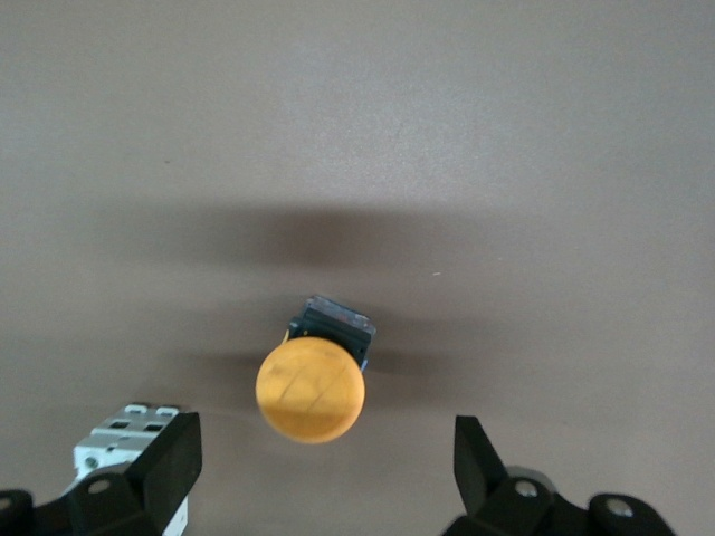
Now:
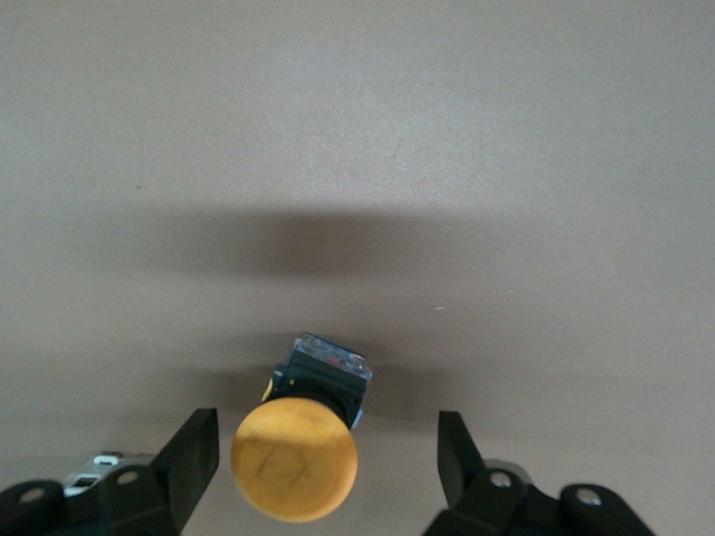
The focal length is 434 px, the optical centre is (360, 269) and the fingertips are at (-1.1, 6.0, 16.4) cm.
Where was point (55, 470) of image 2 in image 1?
[92, 416]
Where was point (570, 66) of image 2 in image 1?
[555, 55]
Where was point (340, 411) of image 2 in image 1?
[349, 352]
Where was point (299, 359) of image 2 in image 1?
[312, 314]
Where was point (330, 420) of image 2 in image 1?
[341, 356]
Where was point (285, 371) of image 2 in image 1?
[300, 322]
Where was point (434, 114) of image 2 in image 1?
[433, 98]
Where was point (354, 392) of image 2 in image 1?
[361, 343]
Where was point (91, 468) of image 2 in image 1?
[123, 415]
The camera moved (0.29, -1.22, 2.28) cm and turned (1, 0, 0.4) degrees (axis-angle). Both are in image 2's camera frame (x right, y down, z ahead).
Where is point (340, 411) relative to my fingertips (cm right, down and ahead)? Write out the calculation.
Match in image 1: (349, 352)
Lens distortion: small
Without the rotation = (349, 352) rotated by (-1, 0, -0.4) degrees = (350, 360)
Parallax in y = 360 - 411 = -51 px
Pixels from centre = 360 - 269 = 91 px
Depth = (focal length · move down - pixels from centre · move ahead) / parallax = (434 · (-1.22) - 91 · 2.28) / (-51) = (-529.48 - 207.48) / (-51) = -736.96 / (-51) = 14.5 cm
Right of the camera = (x - centre x) · depth / focal length = (340 - 360) · 14.5 / 434 = -0.7 cm
Down from the camera = (y - centre y) · depth / focal length = (411 - 269) · 14.5 / 434 = 4.7 cm
Offset = (right, down, depth) - fingertips = (-0.7, 4.7, 14.5) - (-1.1, 6.0, 16.4) = (0.4, -1.3, -1.9) cm
Between the fingers? maybe
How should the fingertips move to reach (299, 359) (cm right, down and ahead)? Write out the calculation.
Match in image 1: (312, 314)
Lens distortion: small
Without the rotation = (312, 314) rotated by (-1, 0, -0.4) degrees = (312, 322)
Parallax in y = 322 - 359 = -37 px
Pixels from centre = 322 - 269 = 53 px
Depth = (focal length · move down - pixels from centre · move ahead) / parallax = (434 · (-1.22) - 53 · 2.28) / (-37) = (-529.48 - 120.84) / (-37) = -650.32 / (-37) = 17.6 cm
Right of the camera = (x - centre x) · depth / focal length = (299 - 360) · 17.6 / 434 = -2.5 cm
Down from the camera = (y - centre y) · depth / focal length = (359 - 269) · 17.6 / 434 = 3.6 cm
Offset = (right, down, depth) - fingertips = (-2.5, 3.6, 17.6) - (-1.1, 6.0, 16.4) = (-1.4, -2.4, 1.2) cm
Between the fingers? no
